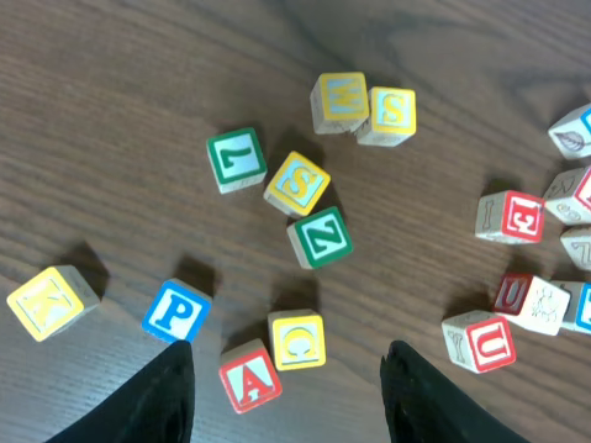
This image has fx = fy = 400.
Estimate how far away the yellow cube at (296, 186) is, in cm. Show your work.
True span ≈ 3.0 cm
Endpoints: (276, 172), (317, 200)
Apparent span = √((317 − 276)² + (200 − 172)²) = 50 px
Depth = focal length × true span / apparent span = 400 × 3.0 / 50 = 24.0 cm
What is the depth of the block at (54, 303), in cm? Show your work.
True span ≈ 3.2 cm
Endpoints: (36, 277), (69, 324)
Apparent span = √((69 − 36)² + (324 − 277)²) = 57 px
Depth = focal length × true span / apparent span = 400 × 3.2 / 57 = 22.5 cm
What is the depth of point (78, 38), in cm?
26.4
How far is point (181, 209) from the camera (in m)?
0.263
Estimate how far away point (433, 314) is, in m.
0.281
